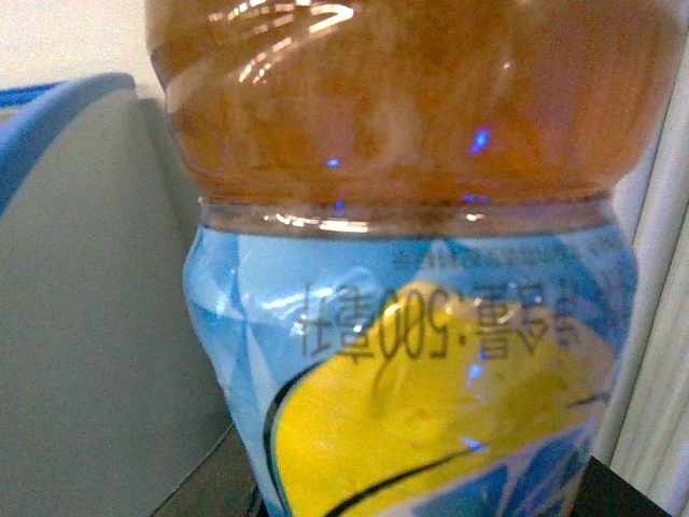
Which is further into the scene, the spot at pixel (524, 490) or the spot at pixel (532, 366)? Answer in JSON. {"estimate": "spot at pixel (532, 366)"}
So how far away from us is the spot at pixel (432, 409) in this picture? In inches, please. Answer in JSON. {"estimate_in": 3.4}
What's the camera depth reading for the spot at pixel (465, 473)? In inches, please. Answer in JSON. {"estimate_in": 2.8}
please estimate depth for the spot at pixel (540, 470)
In inches, please. Answer in JSON. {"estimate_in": 2.9}
what is distance between the spot at pixel (532, 366) and the spot at pixel (524, 490)
In inches, please. Answer in JSON. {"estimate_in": 1.3}
